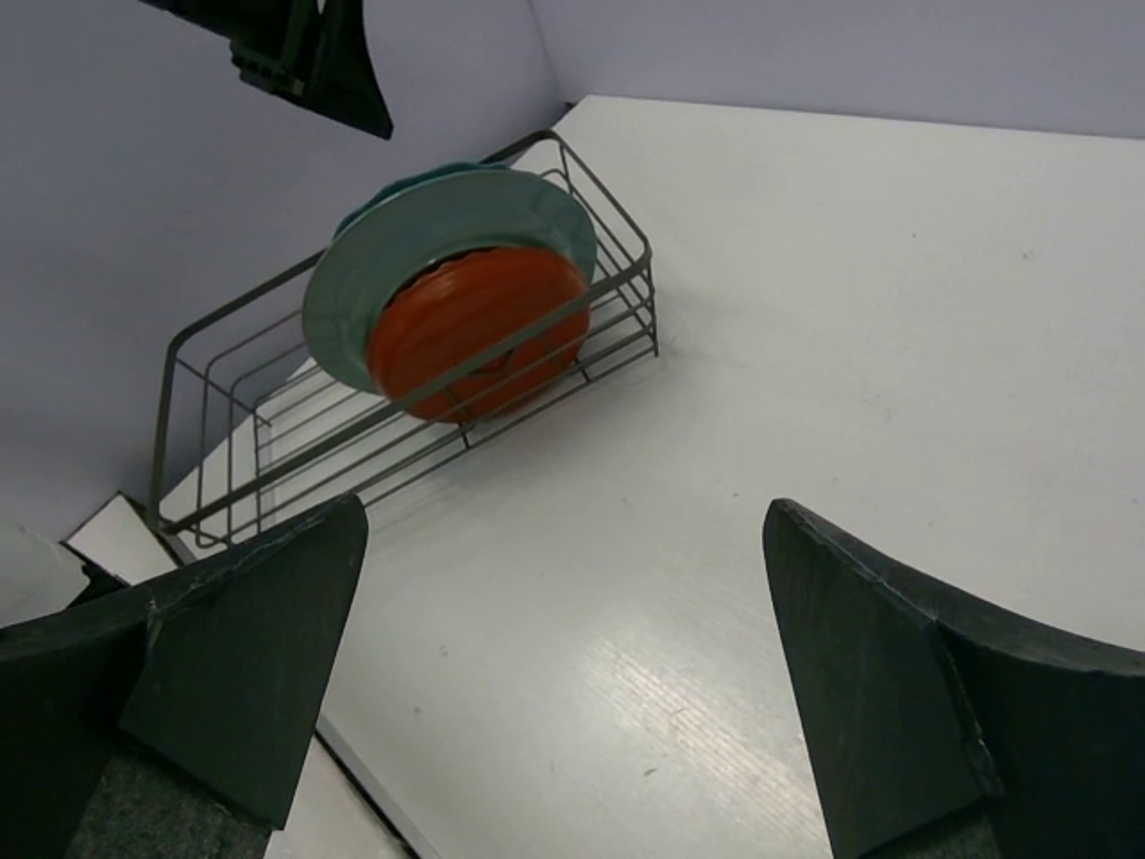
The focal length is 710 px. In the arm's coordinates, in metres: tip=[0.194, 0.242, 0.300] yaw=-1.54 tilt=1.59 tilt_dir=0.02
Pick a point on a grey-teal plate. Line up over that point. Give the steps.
Grey-teal plate: at (403, 231)
Going straight down, the gripper lands at: (787, 813)
Offset right in the image ≈ -0.145 m
Offset up in the image ≈ 0.286 m
Image right, in the arm's axes = (cos(yaw), sin(yaw)) = (cos(-1.54), sin(-1.54)) = (0.031, -1.000)
Image up, in the arm's axes = (-sin(yaw), cos(yaw)) = (1.000, 0.031)
Move = offset right × image right + offset up × image up = -0.145 × (0.031, -1.000) + 0.286 × (1.000, 0.031) = (0.282, 0.154) m
Target = tip + move = (0.194, 0.242) + (0.282, 0.154) = (0.476, 0.396) m
Distance to move = √(0.282² + 0.154²) = 0.321 m
Lined up to begin with (within 0.02 m)? 0.321 ≥ 0.02, so no
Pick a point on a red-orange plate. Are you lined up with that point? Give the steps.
Red-orange plate: at (474, 331)
Going straight down, the gripper lands at: (787, 813)
Offset right in the image ≈ -0.137 m
Offset up in the image ≈ 0.272 m
Image right, in the arm's axes = (cos(yaw), sin(yaw)) = (cos(-1.54), sin(-1.54)) = (0.031, -1.000)
Image up, in the arm's axes = (-sin(yaw), cos(yaw)) = (1.000, 0.031)
Move = offset right × image right + offset up × image up = -0.137 × (0.031, -1.000) + 0.272 × (1.000, 0.031) = (0.268, 0.145) m
Target = tip + move = (0.194, 0.242) + (0.268, 0.145) = (0.462, 0.387) m
Distance to move = √(0.268² + 0.145²) = 0.305 m
Lined up (within 0.02 m)? 0.305 ≥ 0.02, so no
